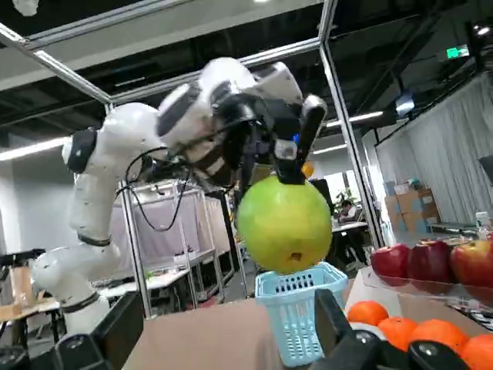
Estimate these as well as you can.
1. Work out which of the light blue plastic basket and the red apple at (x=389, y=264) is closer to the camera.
The red apple
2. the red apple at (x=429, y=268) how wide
~2.6 inches
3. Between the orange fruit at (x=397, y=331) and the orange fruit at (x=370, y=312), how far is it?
~2.8 inches
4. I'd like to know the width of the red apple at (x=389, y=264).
~2.5 inches
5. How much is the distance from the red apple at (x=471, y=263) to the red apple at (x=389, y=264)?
~5.7 inches
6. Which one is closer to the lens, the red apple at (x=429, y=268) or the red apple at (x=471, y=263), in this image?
The red apple at (x=471, y=263)
